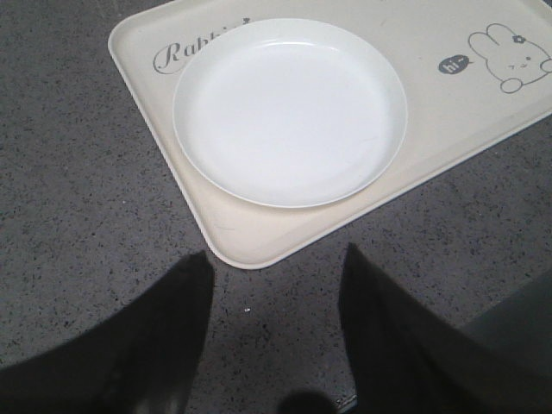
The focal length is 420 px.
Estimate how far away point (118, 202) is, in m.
0.318
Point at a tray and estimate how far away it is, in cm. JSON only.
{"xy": [459, 55], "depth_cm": 38.4}
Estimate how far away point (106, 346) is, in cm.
7.3
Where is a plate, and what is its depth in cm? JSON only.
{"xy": [290, 105], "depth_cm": 35.6}
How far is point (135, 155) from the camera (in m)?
0.337
